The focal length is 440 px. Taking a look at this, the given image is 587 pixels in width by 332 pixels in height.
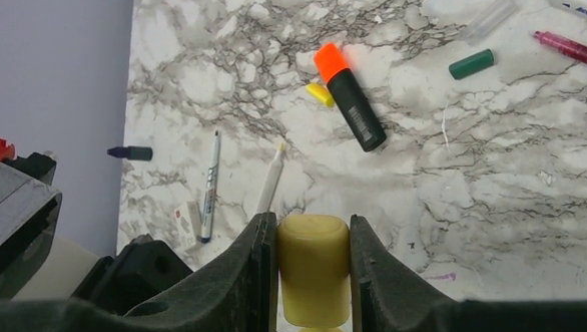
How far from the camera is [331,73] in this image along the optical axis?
0.388 m

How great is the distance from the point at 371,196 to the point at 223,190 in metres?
0.207

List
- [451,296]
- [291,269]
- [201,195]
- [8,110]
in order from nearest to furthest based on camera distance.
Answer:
[291,269] < [451,296] < [201,195] < [8,110]

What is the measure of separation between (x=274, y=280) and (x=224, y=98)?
0.423 meters

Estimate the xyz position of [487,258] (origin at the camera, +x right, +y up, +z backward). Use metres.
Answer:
(0.140, -0.066, -0.301)

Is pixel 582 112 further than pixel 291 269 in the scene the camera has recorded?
Yes

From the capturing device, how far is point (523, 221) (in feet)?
0.933

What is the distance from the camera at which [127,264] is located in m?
0.178

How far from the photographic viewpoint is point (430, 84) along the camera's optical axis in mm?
337

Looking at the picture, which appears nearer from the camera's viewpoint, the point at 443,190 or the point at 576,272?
the point at 576,272

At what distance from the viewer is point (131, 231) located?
26.53 inches

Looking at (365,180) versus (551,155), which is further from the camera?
(365,180)

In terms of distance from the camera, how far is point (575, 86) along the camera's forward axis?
0.868ft

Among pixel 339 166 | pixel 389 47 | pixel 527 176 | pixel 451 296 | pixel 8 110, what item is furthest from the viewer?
pixel 8 110

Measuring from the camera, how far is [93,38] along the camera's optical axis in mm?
714

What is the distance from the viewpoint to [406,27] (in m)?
0.354

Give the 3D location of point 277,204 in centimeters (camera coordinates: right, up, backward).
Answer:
(-1.5, -3.9, -45.4)

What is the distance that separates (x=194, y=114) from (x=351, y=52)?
0.818 ft

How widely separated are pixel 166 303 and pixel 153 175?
58.4cm

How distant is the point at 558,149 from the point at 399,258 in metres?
0.147

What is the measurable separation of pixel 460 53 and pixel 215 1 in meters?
0.332

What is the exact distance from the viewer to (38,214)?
0.455 ft

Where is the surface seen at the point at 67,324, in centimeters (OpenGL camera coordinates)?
(-1.8, -1.3, -3.6)
